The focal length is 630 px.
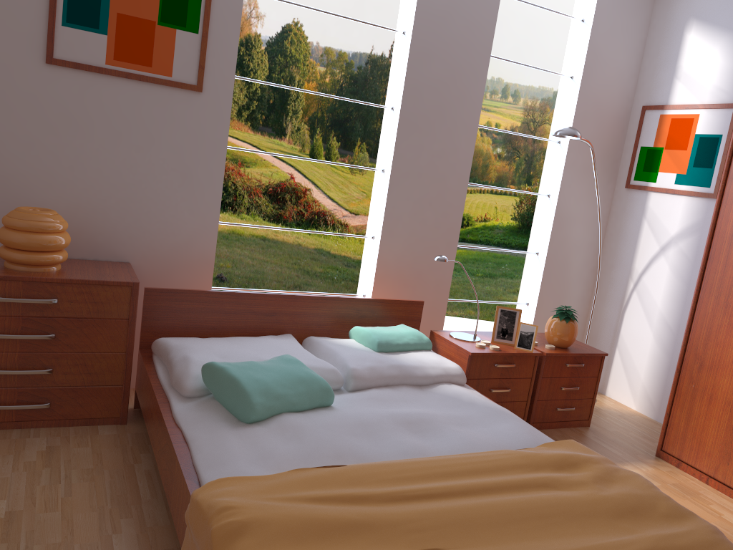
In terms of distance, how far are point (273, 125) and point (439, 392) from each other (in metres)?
3.20

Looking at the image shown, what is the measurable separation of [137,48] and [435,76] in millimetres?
1523

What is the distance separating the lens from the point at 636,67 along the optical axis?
4010 millimetres

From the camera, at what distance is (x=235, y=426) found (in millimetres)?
2111

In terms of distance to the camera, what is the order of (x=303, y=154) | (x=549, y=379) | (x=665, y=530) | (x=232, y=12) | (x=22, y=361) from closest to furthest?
(x=665, y=530)
(x=22, y=361)
(x=232, y=12)
(x=549, y=379)
(x=303, y=154)

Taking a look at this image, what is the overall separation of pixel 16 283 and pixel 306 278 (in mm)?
3287

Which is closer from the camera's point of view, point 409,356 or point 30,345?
point 30,345

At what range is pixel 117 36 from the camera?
273 cm

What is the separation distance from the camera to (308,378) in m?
2.38

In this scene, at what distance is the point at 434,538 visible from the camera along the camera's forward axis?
1.61 m

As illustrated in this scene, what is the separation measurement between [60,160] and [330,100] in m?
2.95

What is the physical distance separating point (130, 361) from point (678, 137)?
10.6ft

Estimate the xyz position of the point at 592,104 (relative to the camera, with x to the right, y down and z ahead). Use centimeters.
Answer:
(140, -105, 392)

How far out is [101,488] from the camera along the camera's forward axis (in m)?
2.19

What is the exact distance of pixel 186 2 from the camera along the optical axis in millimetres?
2815

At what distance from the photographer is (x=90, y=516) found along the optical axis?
2021 millimetres

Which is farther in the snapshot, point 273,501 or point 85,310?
point 85,310

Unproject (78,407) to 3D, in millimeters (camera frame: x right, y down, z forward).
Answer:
(-1179, 541, 2598)

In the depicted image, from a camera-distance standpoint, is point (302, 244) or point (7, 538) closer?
point (7, 538)

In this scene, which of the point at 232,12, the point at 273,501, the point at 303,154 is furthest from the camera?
the point at 303,154

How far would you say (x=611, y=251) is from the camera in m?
4.15

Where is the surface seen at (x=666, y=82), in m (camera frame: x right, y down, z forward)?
(1.82, -1.16, 3.85)

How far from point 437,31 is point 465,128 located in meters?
0.54
